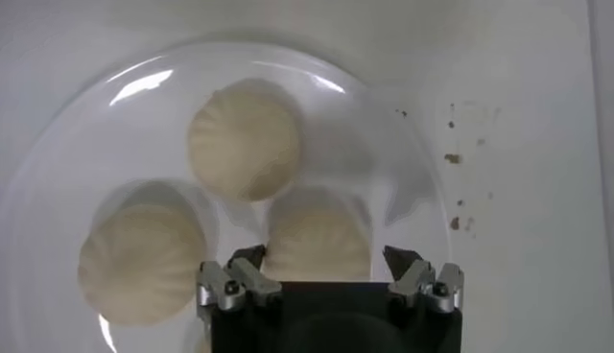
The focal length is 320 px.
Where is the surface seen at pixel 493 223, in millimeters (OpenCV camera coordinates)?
(160, 40, 274)

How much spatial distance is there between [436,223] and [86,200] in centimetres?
26.0

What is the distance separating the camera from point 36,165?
22.3 cm

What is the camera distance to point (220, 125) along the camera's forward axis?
231mm

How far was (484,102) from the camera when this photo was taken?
10.89 inches

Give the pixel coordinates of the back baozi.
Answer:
[317,240]

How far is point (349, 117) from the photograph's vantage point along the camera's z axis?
241mm

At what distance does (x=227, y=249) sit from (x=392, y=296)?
135 millimetres

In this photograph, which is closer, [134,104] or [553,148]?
[134,104]

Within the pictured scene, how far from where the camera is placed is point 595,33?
0.29 m

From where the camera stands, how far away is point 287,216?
9.68 inches

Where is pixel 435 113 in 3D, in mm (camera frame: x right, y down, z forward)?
(107, -55, 270)

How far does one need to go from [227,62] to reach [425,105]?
165mm

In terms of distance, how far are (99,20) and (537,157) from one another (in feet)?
1.26

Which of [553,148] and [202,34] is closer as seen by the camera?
[202,34]

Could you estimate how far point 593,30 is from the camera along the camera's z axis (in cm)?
29.4

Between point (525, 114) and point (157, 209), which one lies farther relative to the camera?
point (525, 114)

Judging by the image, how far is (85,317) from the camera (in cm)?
22.4
